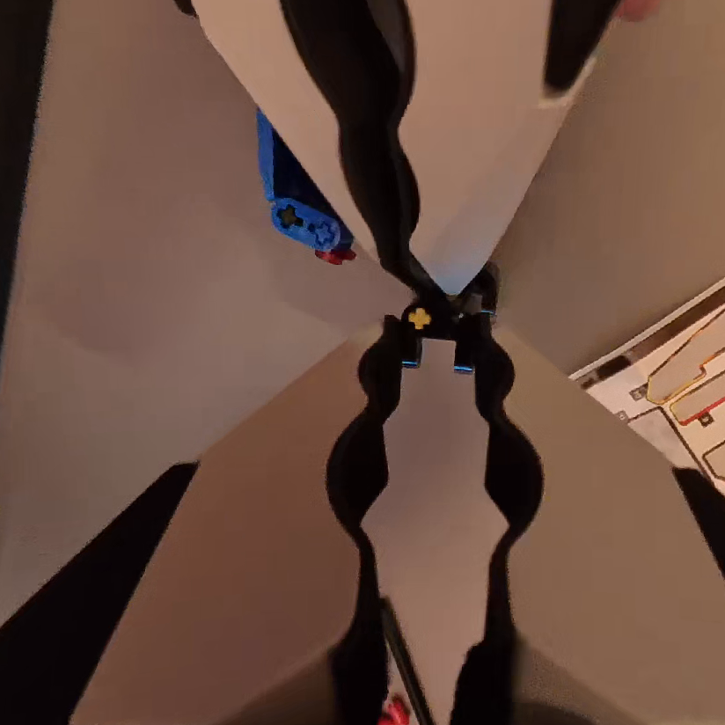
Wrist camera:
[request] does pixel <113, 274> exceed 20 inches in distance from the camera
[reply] no
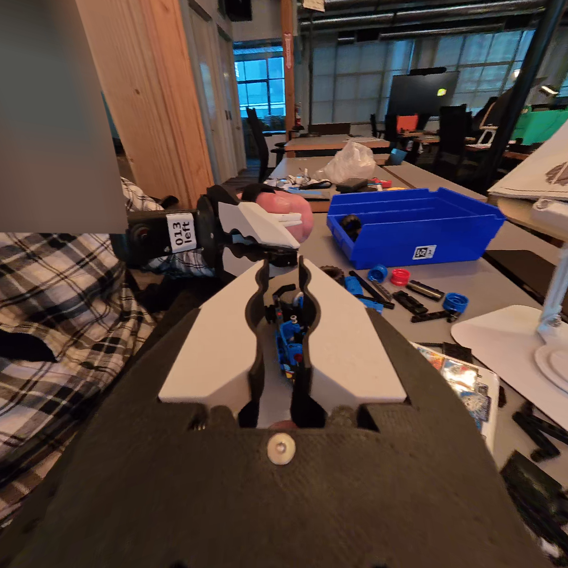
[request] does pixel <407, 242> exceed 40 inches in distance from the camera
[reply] no
